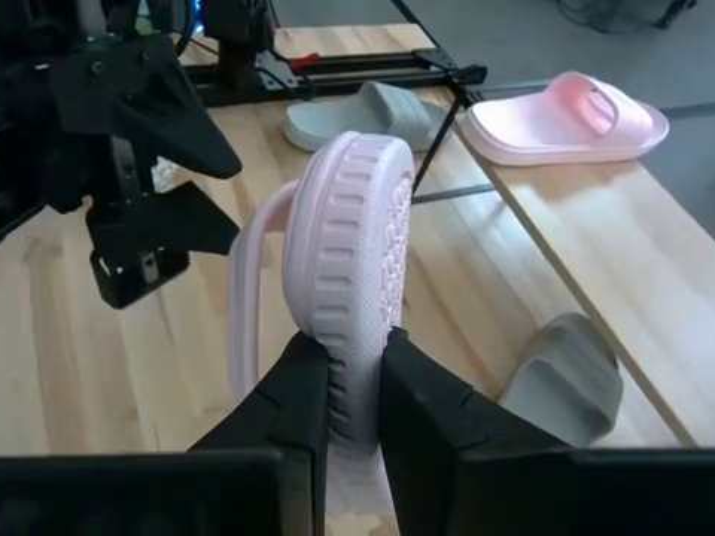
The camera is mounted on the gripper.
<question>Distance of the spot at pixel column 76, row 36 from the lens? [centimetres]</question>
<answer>approx. 18.8 centimetres</answer>
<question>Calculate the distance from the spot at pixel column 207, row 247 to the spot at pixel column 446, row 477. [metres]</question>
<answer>approx. 0.164 metres</answer>
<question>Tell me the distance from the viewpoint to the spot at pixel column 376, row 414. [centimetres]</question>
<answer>approx. 9.4 centimetres</answer>
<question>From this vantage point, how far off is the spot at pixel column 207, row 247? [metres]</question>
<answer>approx. 0.204 metres</answer>
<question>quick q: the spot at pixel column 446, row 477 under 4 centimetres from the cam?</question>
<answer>no</answer>
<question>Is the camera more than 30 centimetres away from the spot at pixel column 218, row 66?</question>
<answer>yes</answer>
